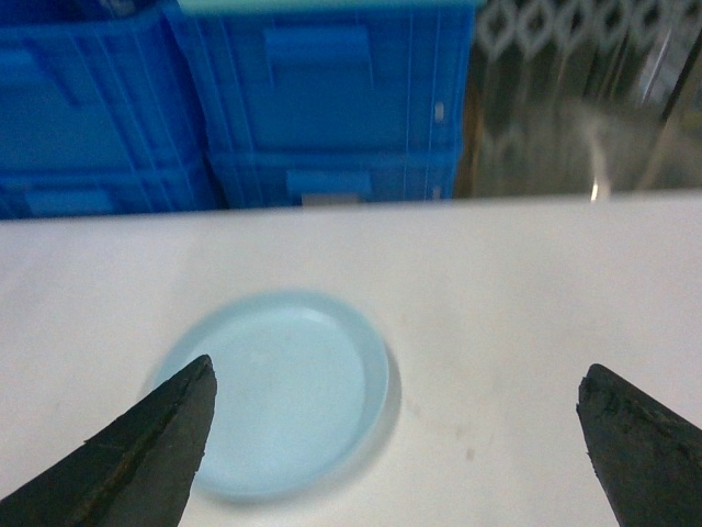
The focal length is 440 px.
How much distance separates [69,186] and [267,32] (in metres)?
0.309

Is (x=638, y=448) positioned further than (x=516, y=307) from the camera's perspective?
No

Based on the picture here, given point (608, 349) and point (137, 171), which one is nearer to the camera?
point (608, 349)

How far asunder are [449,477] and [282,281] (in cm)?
24.0

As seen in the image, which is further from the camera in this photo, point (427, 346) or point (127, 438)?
point (427, 346)

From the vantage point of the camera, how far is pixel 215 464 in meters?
0.305

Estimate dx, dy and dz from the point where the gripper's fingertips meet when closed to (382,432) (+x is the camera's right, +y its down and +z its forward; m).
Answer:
(0.008, 0.091, 0.219)

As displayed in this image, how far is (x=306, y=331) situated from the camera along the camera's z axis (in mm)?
393

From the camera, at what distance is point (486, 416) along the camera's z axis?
1.074 ft

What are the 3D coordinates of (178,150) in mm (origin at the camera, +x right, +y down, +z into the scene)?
(-208, -143, 506)

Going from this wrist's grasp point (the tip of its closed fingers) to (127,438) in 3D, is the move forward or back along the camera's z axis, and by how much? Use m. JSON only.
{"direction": "back", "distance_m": 0.029}

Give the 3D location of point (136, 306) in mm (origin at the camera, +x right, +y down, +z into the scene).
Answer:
(-217, 31, 430)

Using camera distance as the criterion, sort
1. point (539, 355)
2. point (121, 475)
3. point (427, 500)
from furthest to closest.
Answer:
point (539, 355)
point (427, 500)
point (121, 475)

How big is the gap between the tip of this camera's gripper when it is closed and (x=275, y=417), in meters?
0.254

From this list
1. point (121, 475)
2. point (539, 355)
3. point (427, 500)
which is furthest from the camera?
point (539, 355)

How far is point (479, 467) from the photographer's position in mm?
300

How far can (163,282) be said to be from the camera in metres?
0.454

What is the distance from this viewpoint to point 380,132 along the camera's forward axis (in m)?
0.512

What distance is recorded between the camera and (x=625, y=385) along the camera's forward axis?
0.289ft

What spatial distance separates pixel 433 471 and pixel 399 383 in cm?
7.2

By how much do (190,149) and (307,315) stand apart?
27.0 cm

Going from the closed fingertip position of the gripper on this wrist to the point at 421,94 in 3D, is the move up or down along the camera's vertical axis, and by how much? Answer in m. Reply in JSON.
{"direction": "up", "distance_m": 0.219}

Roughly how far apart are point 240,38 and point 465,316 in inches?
14.05

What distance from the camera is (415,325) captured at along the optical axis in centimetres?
39.4

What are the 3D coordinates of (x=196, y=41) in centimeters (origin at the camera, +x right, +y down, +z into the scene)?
(-16.7, -24.2, 45.3)

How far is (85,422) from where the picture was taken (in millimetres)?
338

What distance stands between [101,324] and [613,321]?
0.471 metres
